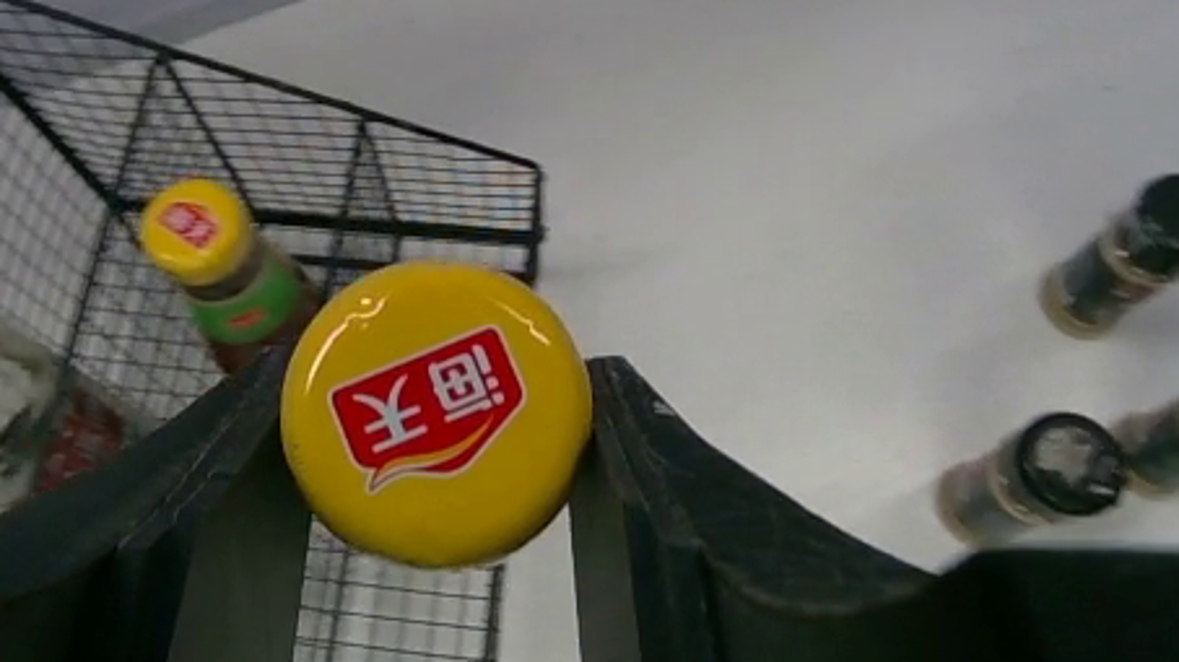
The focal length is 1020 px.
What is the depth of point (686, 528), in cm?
7.9
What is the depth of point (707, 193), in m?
0.55
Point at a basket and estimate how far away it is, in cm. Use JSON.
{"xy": [1, 208], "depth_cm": 57.7}
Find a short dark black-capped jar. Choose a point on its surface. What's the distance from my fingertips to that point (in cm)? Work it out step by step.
Where the fingertips would meet: pixel (439, 373), depth ~ 14.9 cm
Short dark black-capped jar: pixel (1177, 227), depth ~ 41.6 cm
Forward = object depth - fingertip depth = 41.6 - 14.9 = 26.7 cm
Right of the fingertips ~ 29.6 cm
Down from the fingertips ~ -3.0 cm
Distance = sqrt(forward**2 + right**2 + down**2) = sqrt(26.7**2 + 29.6**2 + (-3.0)**2) = 40.0 cm
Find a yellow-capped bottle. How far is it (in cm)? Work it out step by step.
Position in the image: (255, 299)
Opposite edges: (184, 292), (265, 240)
Span in pixels = sqrt((265 - 184)**2 + (292 - 240)**2) = 96 px
Real span ~ 3.1 cm
Depth = focal length * real span / span in pixels = 1020 * 3.1 / 96 = 32.9 cm
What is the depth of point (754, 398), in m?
0.51
